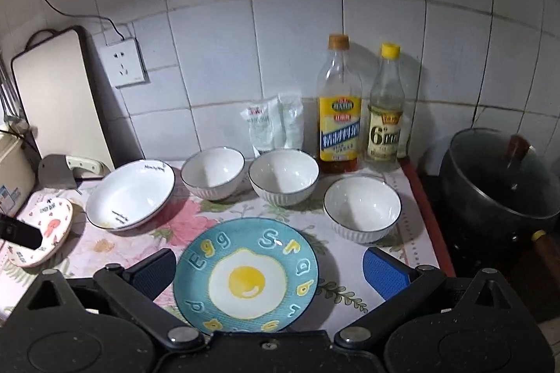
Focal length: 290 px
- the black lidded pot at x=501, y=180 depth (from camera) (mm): 384
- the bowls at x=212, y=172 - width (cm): 12
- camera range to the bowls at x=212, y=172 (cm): 57
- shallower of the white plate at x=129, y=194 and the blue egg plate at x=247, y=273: blue egg plate
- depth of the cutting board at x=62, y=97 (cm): 52
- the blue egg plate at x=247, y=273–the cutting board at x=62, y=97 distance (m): 0.56
